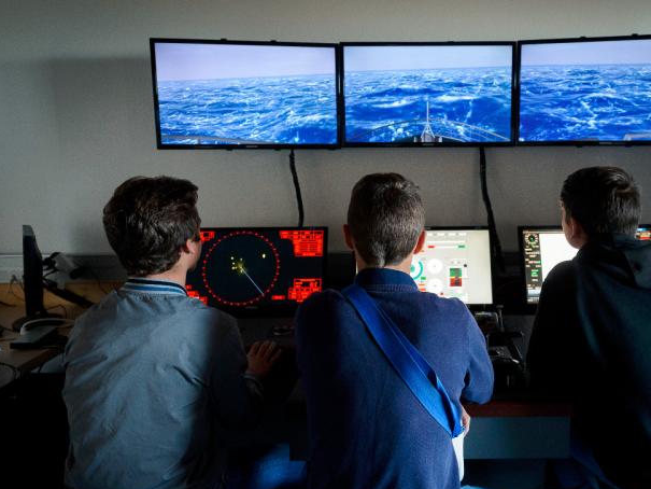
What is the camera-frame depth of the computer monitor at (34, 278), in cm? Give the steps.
Edge pixels: (28, 225), (18, 331)
True size parallel to the image plane ≈ 36.8 cm
Size in the image = √((28 - 18)² + (331 - 225)²) = 106 px
Focal length ≈ 650 px
Depth = focal length · true size / size in the image = 650 · 36.8 / 106 = 225.7 cm
